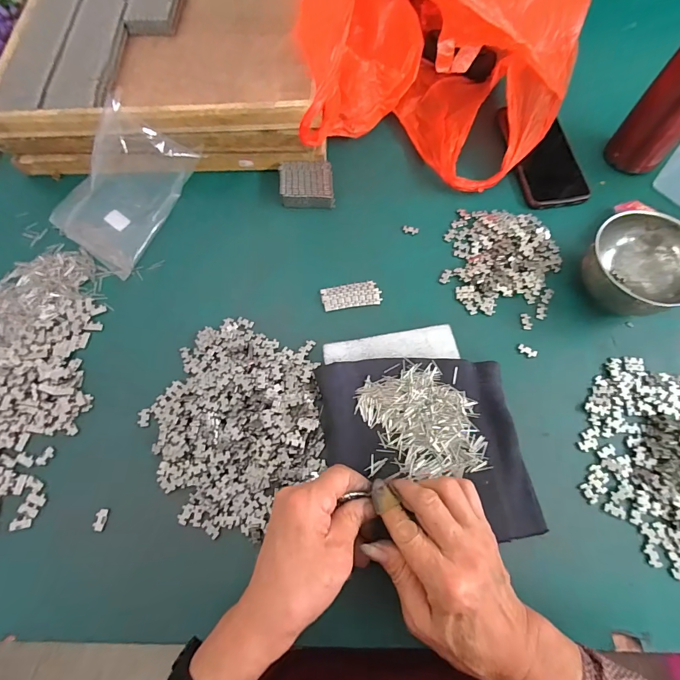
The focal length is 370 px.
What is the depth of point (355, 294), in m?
0.421
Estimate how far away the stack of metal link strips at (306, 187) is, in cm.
46.9
